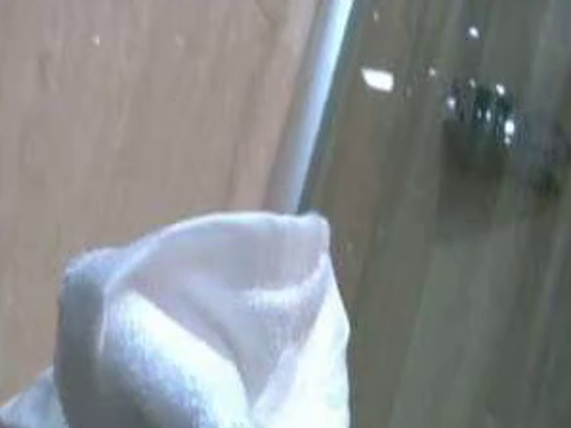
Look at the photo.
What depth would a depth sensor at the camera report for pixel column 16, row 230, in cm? 42.1
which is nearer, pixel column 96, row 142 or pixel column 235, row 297 pixel column 235, row 297
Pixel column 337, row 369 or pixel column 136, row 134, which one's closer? pixel column 337, row 369
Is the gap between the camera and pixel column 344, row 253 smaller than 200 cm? Yes.
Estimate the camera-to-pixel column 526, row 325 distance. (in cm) 64.0
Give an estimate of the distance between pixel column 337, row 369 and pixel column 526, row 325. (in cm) 47.3
